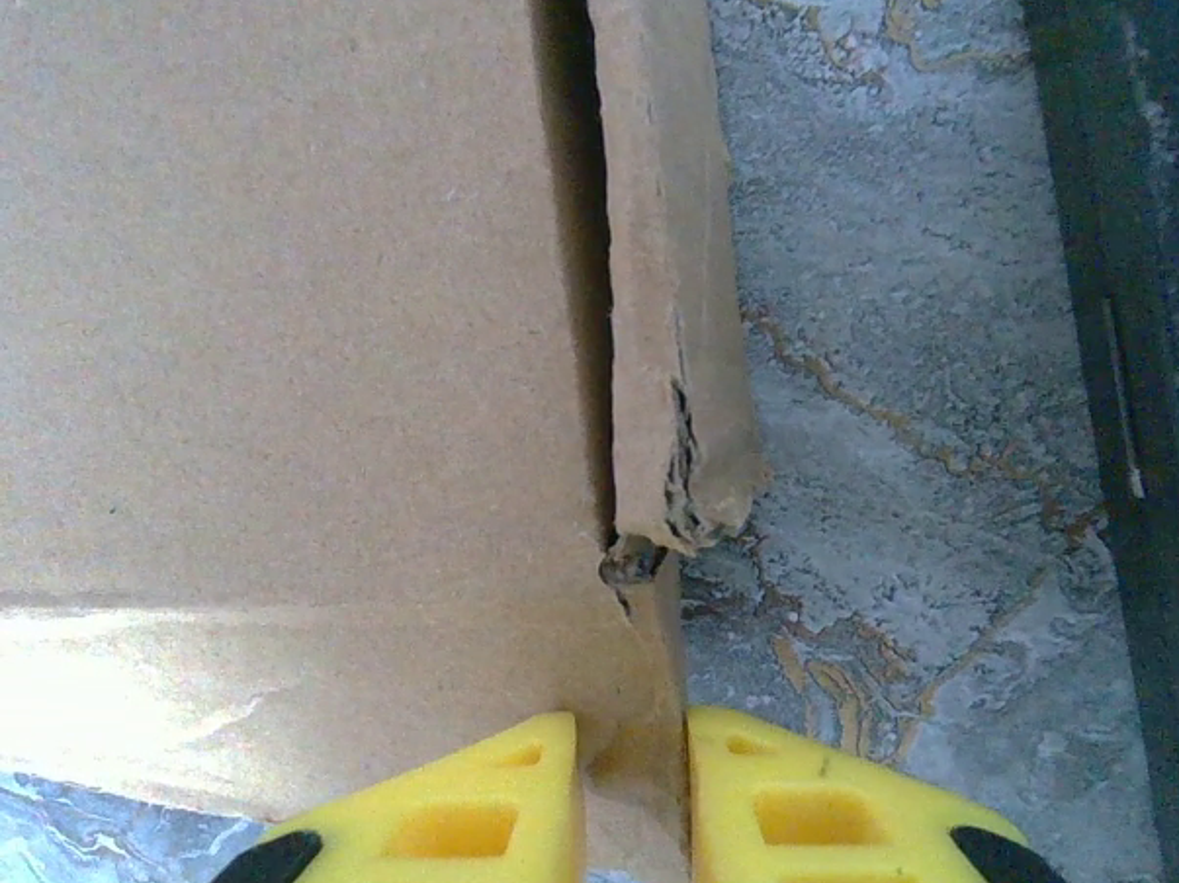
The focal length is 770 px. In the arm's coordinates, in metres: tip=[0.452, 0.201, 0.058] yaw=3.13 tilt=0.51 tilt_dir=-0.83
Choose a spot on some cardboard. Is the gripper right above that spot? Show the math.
Cardboard: at (333, 411)
Going straight down, the gripper lands at: (636, 748)
Offset right in the image: about -0.035 m
Offset up in the image: about 0.042 m
Image right, in the arm's axes = (cos(yaw), sin(yaw)) = (cos(3.13), sin(3.13)) = (-1.000, 0.012)
Image up, in the arm's axes = (-sin(yaw), cos(yaw)) = (-0.012, -1.000)
Move = offset right * image right + offset up * image up = -0.035 * (-1.000, 0.012) + 0.042 * (-0.012, -1.000) = (0.034, -0.042) m
New position = tip + move = (0.452, 0.201) + (0.034, -0.042) = (0.486, 0.159) m
Distance to move = sqrt(0.034^2 + (-0.042)^2) = 0.054 m
Lined up (within 0.02 m)? 0.054 >= 0.02, so no
